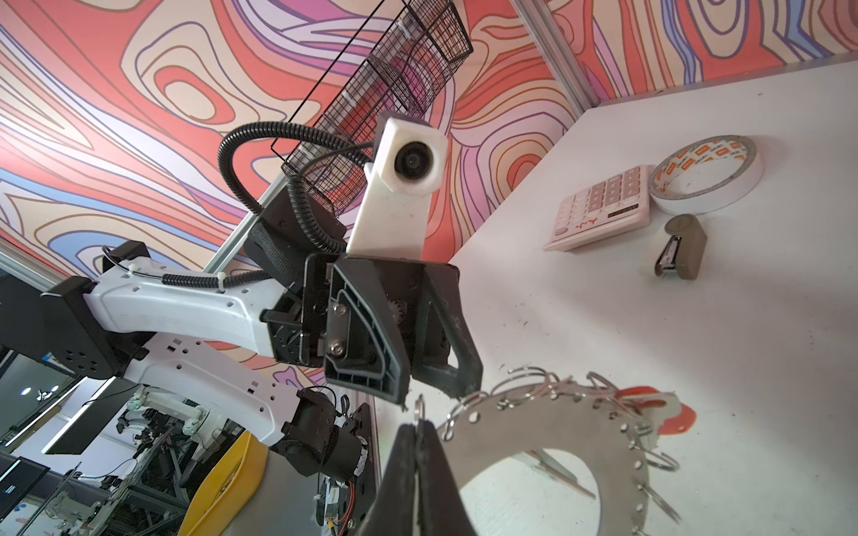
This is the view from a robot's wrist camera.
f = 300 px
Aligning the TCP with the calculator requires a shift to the right.
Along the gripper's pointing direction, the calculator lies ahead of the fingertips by 31.5 cm.
